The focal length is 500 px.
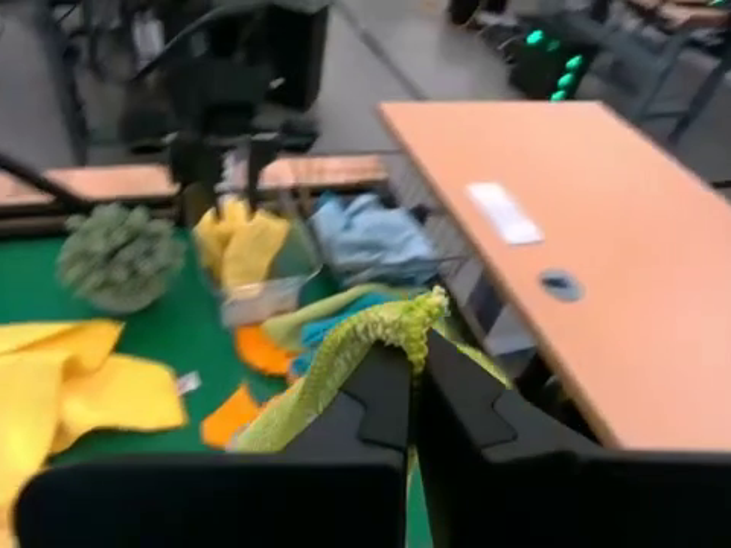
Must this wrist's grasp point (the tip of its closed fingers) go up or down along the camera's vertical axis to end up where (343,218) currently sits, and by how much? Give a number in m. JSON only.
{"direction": "up", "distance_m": 0.108}

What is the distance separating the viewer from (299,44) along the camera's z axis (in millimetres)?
2920

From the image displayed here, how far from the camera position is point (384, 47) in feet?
13.170

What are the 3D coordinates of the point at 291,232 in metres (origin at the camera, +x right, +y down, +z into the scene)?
(-0.118, -0.067, 0.791)

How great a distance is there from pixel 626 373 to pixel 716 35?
365.6 cm

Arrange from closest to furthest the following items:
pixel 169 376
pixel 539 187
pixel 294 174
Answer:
pixel 169 376, pixel 294 174, pixel 539 187

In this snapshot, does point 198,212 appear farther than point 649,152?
No

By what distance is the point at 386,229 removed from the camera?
0.769 m

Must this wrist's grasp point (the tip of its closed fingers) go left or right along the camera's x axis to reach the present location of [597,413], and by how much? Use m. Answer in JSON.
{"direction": "right", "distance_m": 0.318}

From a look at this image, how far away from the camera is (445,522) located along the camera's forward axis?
78 mm

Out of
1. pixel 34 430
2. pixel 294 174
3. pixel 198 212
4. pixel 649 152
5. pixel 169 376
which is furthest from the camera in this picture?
pixel 649 152

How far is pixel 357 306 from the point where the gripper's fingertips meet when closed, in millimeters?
578

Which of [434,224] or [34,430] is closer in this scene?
[34,430]

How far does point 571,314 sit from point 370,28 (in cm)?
410.4

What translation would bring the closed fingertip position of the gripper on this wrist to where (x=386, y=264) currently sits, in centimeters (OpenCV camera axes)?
(2.0, -3.2, 58.7)

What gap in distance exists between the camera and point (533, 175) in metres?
1.142

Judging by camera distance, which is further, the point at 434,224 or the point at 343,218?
the point at 434,224

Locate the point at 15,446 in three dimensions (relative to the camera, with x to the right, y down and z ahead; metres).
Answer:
(-0.379, 0.188, 0.525)

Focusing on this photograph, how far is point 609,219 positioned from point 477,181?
0.293 meters

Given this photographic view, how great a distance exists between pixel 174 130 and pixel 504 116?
3.606 ft

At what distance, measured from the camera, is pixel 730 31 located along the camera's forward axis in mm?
3248

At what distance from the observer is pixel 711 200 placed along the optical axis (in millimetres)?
1194

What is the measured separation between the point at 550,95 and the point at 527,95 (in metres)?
0.218

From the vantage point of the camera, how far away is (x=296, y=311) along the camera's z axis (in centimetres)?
73.3

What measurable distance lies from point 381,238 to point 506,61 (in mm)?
3932

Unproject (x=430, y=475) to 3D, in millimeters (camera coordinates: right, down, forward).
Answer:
(11, 36, 87)

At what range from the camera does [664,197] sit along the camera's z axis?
1171 mm
